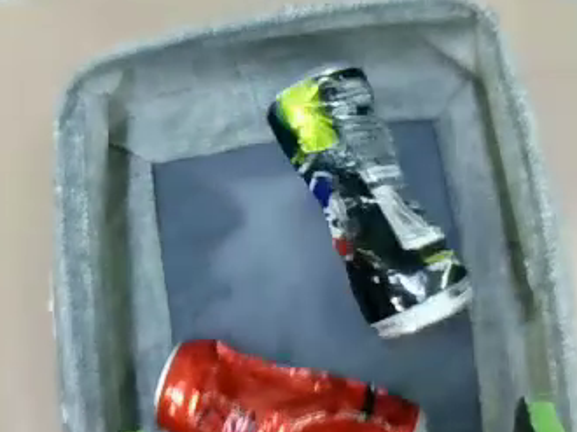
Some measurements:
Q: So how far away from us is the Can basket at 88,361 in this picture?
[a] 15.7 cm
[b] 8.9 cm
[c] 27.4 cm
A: c
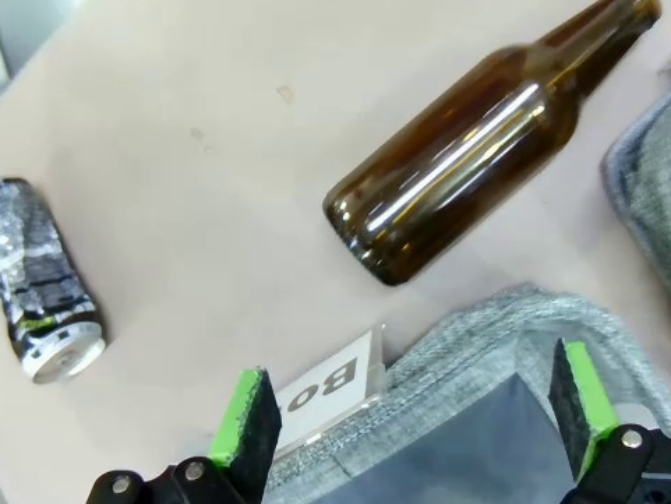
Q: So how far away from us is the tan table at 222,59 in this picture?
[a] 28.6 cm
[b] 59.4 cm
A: a
